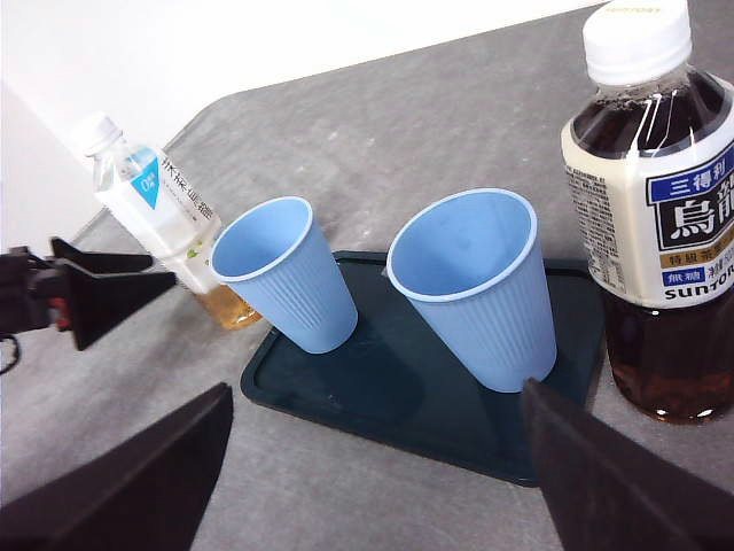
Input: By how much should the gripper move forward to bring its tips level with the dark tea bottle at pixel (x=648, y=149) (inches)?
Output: 2.7 inches
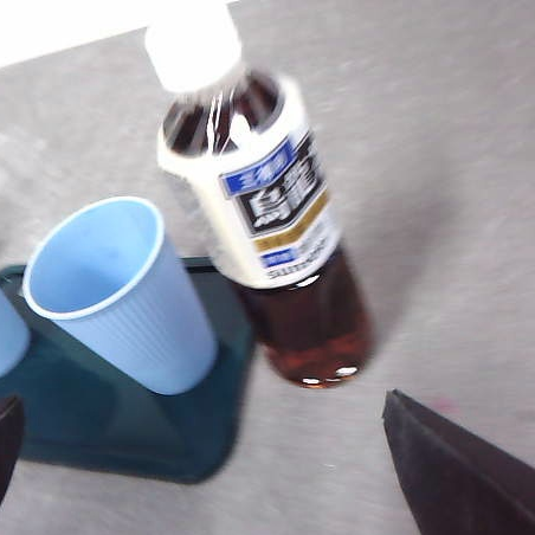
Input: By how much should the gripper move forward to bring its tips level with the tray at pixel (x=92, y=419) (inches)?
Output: 7.2 inches
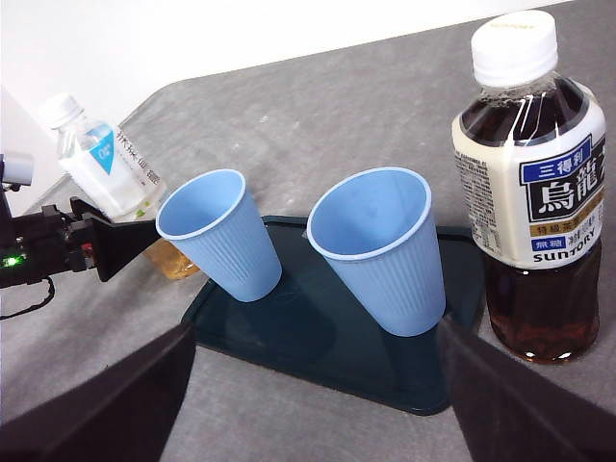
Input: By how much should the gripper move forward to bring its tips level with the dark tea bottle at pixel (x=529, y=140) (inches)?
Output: 2.8 inches
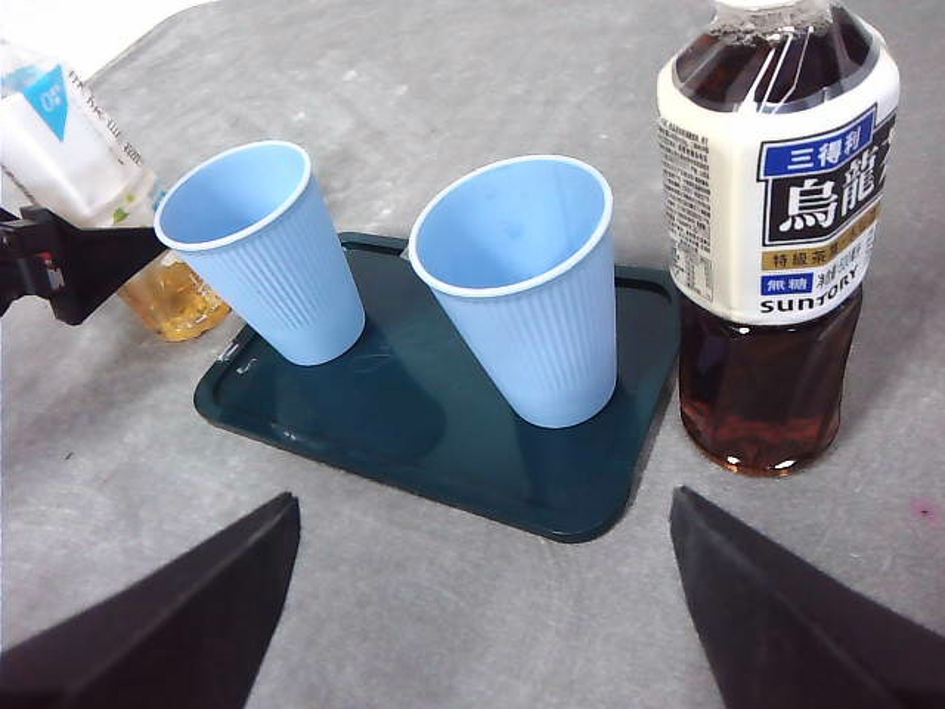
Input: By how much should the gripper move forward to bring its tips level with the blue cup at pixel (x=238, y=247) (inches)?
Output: 8.0 inches
